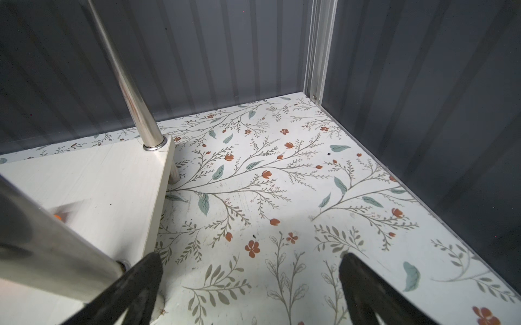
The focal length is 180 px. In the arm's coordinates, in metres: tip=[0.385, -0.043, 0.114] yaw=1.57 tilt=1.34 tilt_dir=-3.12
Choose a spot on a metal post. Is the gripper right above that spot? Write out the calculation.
Metal post: at (49, 260)
Spot straight below the gripper: (258, 315)
Gap right in the image ≈ -0.095 m
Gap up in the image ≈ -0.002 m
Image right, in the arm's axes = (cos(yaw), sin(yaw)) = (cos(1.57), sin(1.57)) = (0.001, 1.000)
Image up, in the arm's axes = (-sin(yaw), cos(yaw)) = (-1.000, 0.001)
Move = gap right × image right + gap up × image up = -0.095 × (0.001, 1.000) + (-0.002) × (-1.000, 0.001) = (0.002, -0.095) m
New position = tip + move = (0.385, -0.043) + (0.002, -0.095) = (0.387, -0.138) m
Distance to move = √(0.002² + (-0.095)²) = 0.095 m
Lined up (within 0.02 m)? 0.095 ≥ 0.02, so no
